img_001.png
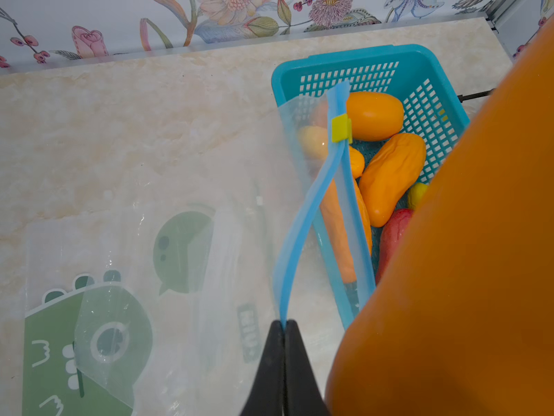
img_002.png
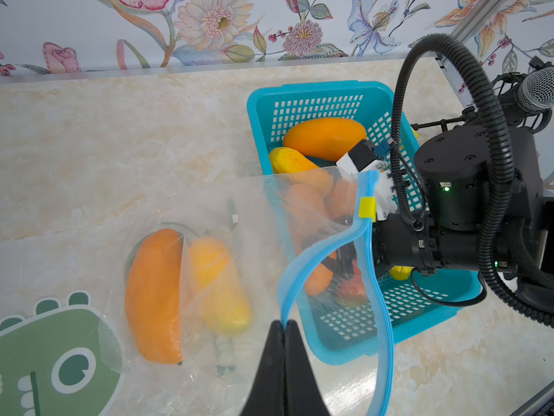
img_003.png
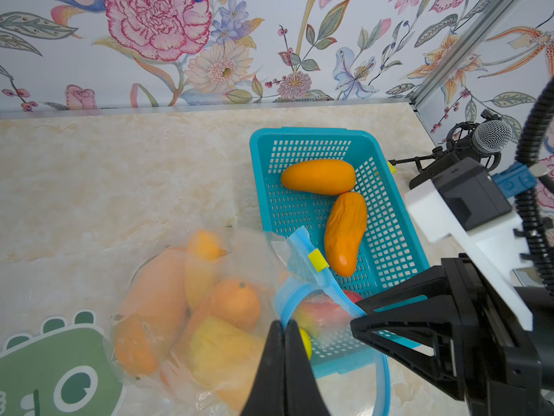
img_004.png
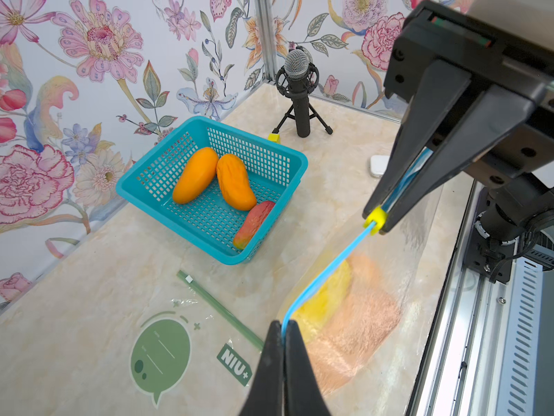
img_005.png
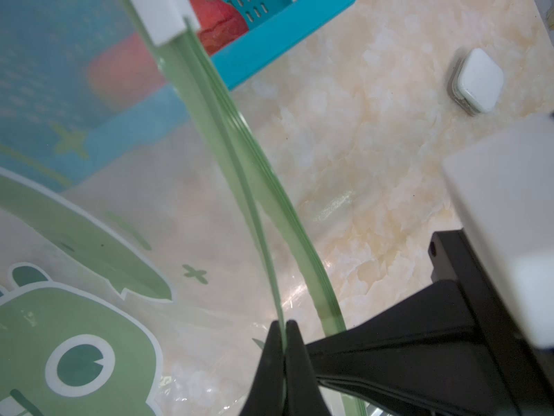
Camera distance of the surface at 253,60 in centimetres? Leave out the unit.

11.6

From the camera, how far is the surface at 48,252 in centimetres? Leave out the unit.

17.7

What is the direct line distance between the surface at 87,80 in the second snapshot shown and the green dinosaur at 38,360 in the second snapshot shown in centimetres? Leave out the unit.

38.9

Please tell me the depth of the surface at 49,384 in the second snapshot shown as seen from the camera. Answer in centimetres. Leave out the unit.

28.3

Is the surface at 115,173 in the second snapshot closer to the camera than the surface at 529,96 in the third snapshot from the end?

Yes.

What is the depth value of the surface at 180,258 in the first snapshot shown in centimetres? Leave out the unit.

33.6

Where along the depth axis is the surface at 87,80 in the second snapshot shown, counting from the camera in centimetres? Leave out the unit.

40.2

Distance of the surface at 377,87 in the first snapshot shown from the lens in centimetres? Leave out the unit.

37.9

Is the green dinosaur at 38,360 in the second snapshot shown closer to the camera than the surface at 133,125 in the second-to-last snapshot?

Yes.

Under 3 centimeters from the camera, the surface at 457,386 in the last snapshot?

No.

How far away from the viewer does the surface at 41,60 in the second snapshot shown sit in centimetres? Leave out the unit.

39.0

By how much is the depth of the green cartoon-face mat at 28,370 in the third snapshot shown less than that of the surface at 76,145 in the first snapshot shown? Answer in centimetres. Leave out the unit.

6.2

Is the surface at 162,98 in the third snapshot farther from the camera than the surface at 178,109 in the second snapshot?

Yes.

